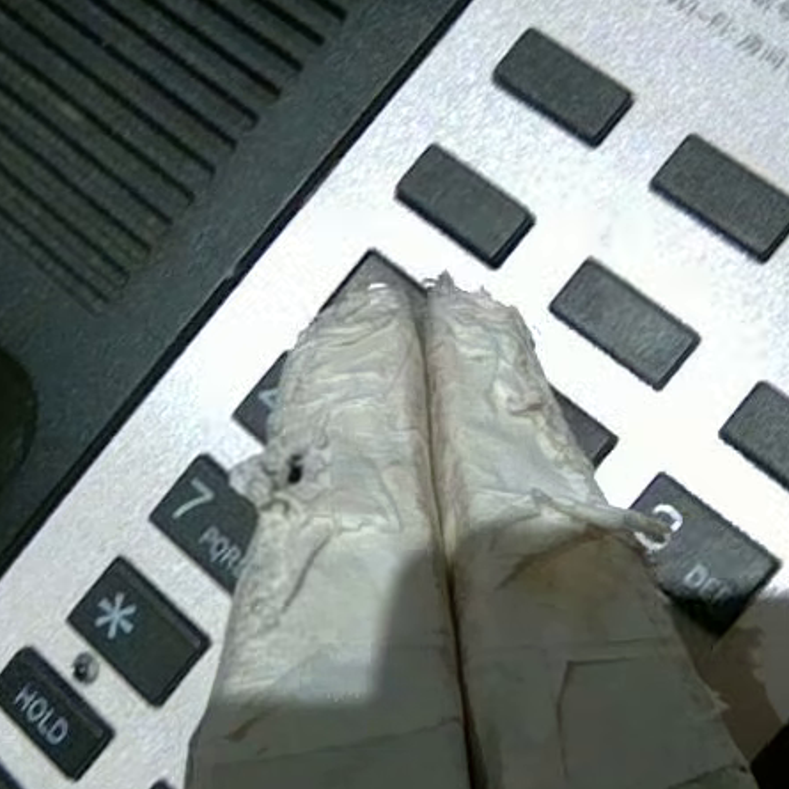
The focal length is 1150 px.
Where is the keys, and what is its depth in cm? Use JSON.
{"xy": [626, 325], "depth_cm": 12.4}
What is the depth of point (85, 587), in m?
0.135
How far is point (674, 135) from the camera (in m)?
0.127
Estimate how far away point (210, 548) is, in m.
0.131
